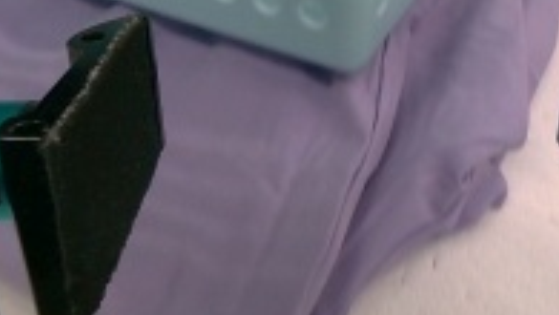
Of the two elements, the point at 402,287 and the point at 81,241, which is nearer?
the point at 81,241

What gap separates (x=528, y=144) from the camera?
0.668 feet

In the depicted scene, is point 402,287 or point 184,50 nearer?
point 402,287

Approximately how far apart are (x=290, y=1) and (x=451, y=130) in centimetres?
6.0

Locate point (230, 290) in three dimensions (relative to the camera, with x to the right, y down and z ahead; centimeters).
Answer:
(-1.3, 3.6, 17.6)

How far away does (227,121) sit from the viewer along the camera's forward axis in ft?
0.636

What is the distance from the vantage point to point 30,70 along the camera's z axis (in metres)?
0.222

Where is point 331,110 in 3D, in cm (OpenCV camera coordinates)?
(1.6, -1.5, 18.9)

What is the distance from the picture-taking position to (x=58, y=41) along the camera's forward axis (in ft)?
0.742

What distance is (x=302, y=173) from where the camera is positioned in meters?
0.180

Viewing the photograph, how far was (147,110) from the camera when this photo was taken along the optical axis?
10.3 centimetres

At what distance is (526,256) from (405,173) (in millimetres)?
43

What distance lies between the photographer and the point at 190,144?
0.195 m

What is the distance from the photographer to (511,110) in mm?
184

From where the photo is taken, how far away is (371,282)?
18.0cm

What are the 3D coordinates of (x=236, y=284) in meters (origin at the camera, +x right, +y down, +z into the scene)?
(-0.011, 0.034, 0.176)

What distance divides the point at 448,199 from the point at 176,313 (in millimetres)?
81

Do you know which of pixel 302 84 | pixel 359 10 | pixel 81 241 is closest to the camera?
pixel 81 241

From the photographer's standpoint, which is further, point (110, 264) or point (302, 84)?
point (302, 84)

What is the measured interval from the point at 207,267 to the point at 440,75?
9.6cm

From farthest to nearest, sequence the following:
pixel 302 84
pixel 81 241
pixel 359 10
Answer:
pixel 302 84 > pixel 359 10 > pixel 81 241

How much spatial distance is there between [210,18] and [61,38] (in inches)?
2.43

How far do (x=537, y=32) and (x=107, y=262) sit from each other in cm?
19.8
